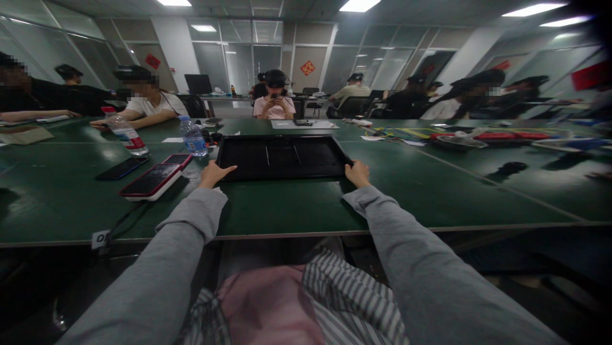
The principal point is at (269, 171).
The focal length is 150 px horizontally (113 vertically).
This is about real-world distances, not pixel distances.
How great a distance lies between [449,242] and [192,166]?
115.3cm

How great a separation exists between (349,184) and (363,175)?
0.05 metres

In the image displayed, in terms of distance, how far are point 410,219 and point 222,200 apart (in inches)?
15.78

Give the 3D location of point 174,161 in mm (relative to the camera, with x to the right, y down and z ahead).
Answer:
(-398, -58, 619)

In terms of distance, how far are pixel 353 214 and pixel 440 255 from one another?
0.15 m

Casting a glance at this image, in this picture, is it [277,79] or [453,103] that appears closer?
[277,79]

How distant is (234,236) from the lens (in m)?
0.30

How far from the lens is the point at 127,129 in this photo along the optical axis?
59.7cm

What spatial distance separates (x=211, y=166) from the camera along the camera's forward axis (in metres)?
0.46

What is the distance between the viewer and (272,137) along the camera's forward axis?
666 mm

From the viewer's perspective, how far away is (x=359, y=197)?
1.206ft

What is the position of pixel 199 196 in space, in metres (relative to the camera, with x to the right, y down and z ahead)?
(-0.161, 0.073, 0.338)

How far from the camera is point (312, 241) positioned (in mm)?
502

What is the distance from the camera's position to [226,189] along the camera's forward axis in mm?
433

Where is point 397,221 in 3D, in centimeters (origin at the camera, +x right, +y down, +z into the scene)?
(24.8, 12.8, 28.8)

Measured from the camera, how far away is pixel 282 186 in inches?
17.48

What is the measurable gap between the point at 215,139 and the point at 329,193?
665mm

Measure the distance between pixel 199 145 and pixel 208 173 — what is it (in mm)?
249

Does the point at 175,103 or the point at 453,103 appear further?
the point at 453,103

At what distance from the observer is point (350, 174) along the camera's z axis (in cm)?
45.6
